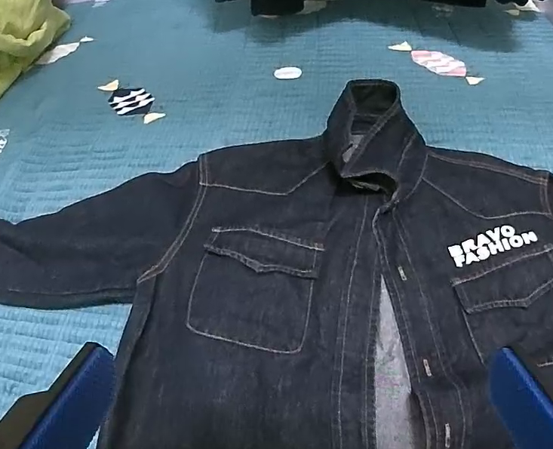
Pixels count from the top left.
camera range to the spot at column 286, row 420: 362 mm
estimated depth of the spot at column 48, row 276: 472 mm
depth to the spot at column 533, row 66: 667 mm
